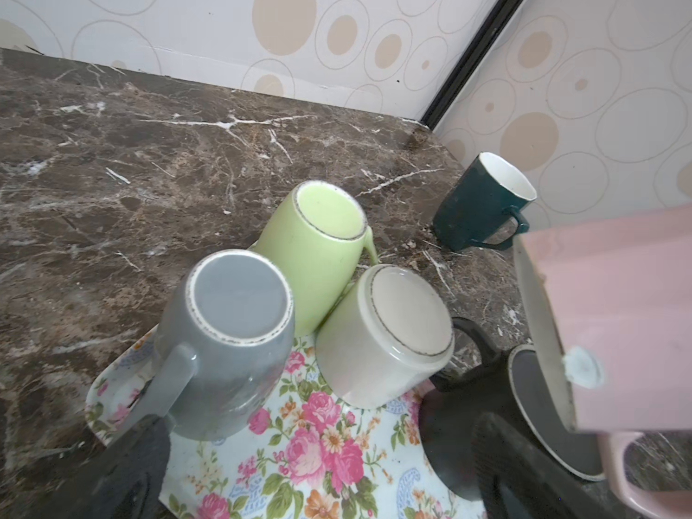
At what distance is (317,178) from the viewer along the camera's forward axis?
423 millimetres

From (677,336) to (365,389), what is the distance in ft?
0.554

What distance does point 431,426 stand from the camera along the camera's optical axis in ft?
0.856

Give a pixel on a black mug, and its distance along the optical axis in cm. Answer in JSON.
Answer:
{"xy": [455, 411], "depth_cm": 24.3}

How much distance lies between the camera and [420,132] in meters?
0.697

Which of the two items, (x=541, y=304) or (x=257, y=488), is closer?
(x=541, y=304)

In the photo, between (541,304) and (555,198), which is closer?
(541,304)

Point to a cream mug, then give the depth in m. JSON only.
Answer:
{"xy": [387, 335], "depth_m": 0.206}

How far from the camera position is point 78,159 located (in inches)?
10.56

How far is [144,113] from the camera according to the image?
0.342 m

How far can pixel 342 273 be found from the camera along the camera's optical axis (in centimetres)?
22.4

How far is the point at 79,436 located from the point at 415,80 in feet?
2.493

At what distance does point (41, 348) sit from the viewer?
18.0 cm

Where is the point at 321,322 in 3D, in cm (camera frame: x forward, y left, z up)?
(26.4, 2.2, -5.0)

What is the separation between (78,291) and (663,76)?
78.3cm

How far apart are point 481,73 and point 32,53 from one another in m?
0.772

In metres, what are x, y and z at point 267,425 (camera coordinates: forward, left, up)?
(0.216, 0.056, -0.109)

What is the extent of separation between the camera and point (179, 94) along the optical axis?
0.394 metres
